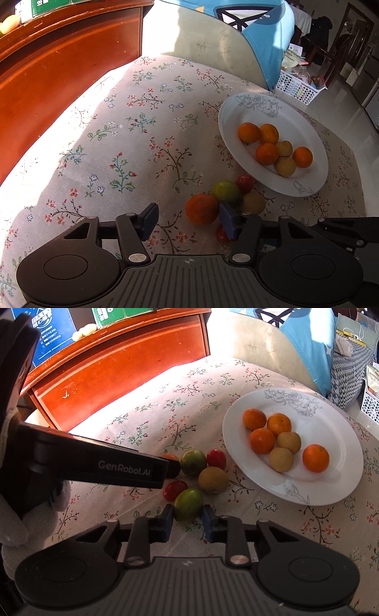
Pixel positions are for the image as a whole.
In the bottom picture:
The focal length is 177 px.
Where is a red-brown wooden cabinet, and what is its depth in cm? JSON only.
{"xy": [119, 367], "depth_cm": 32.3}
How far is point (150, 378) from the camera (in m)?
0.386
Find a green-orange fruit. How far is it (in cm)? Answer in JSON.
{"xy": [193, 462], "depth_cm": 18.3}
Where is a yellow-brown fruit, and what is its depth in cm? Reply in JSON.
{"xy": [213, 479], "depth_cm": 16.9}
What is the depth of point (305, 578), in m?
0.039
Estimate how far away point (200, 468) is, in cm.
18.5
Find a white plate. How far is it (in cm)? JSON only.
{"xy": [331, 421], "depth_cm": 19.1}
